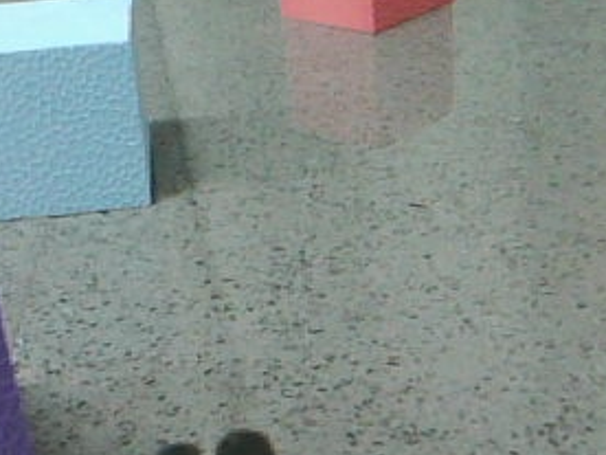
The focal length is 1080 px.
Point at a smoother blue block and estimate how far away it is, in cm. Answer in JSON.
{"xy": [42, 73], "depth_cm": 35.0}
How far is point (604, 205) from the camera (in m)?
0.334
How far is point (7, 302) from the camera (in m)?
0.325
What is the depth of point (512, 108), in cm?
41.3
